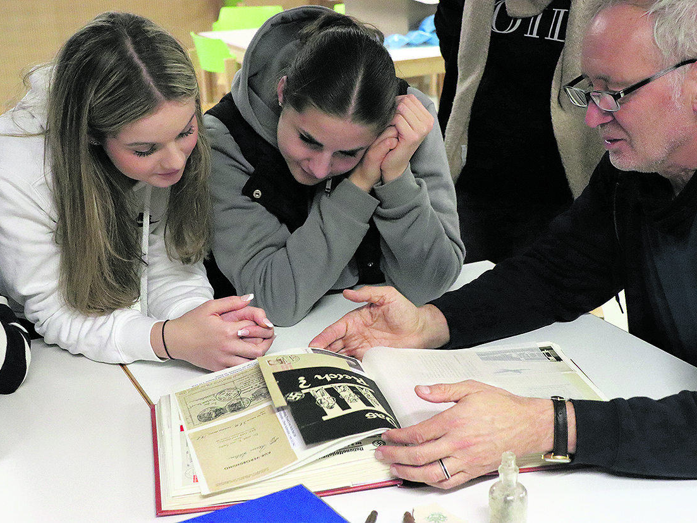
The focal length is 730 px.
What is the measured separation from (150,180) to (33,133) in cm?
22

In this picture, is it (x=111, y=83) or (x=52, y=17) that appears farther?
(x=52, y=17)

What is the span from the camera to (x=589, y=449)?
37.5 inches

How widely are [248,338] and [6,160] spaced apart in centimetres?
52

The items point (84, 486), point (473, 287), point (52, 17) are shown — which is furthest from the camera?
point (52, 17)

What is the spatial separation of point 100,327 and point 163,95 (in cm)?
42

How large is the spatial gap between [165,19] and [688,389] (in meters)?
5.97

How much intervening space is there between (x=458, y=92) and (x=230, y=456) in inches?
58.2

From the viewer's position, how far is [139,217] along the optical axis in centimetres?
148

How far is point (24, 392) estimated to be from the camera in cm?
120

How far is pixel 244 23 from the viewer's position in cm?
577

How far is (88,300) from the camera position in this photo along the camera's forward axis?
1.32 m

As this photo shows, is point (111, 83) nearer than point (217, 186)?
Yes

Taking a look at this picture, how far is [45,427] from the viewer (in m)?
1.10

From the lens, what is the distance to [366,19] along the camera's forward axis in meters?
3.56

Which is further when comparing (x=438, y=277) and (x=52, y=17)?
(x=52, y=17)

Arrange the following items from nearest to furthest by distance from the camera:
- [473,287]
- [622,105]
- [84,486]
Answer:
1. [84,486]
2. [622,105]
3. [473,287]

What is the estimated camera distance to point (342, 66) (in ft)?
4.47

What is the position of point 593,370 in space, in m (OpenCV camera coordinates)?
(0.42, 0.19, 1.25)

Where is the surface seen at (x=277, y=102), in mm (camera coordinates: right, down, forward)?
(-149, -333, 1521)

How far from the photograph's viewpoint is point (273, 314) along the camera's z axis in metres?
1.45

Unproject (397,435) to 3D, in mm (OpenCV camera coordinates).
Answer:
(65, 231, 962)

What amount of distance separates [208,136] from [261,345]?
53cm
